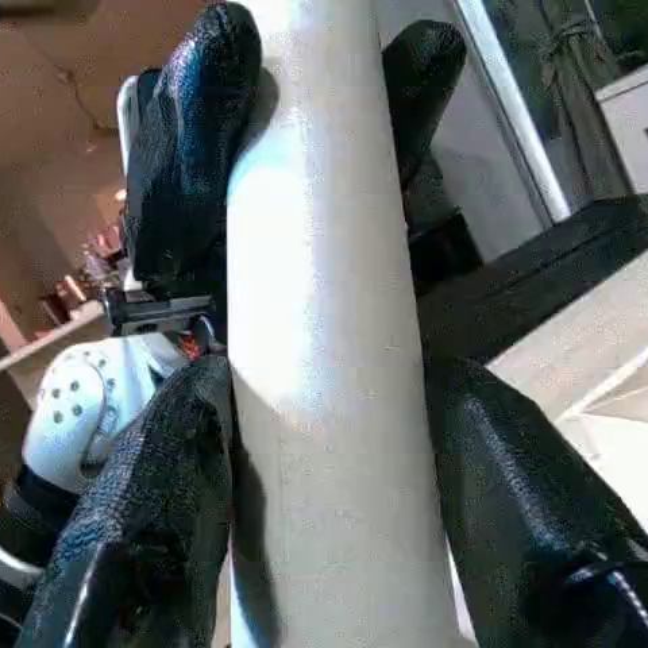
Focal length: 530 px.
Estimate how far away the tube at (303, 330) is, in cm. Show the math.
Actual size ≈ 3.8 cm
Edge pixels: (229, 341), (416, 314)
Size in the image = √((416 − 229)² + (341 − 314)²) = 189 px
Depth = focal length × actual size ÷ size in the image = 530 × 3.8 ÷ 189 = 10.7 cm
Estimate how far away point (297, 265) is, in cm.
10.4
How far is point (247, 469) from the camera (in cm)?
9.5
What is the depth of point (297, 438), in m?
0.093
